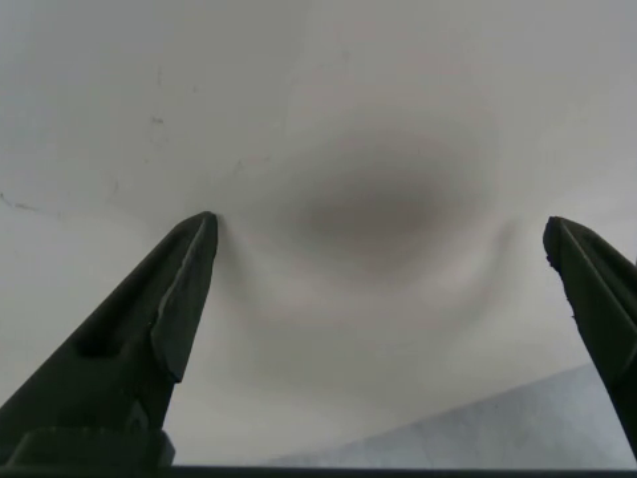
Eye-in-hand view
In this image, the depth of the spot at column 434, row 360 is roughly 22.9 cm.
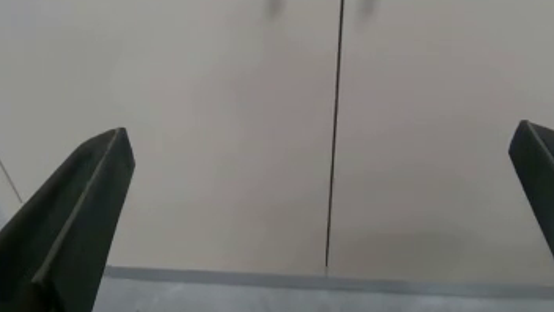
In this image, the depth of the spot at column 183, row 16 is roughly 45.3 cm.
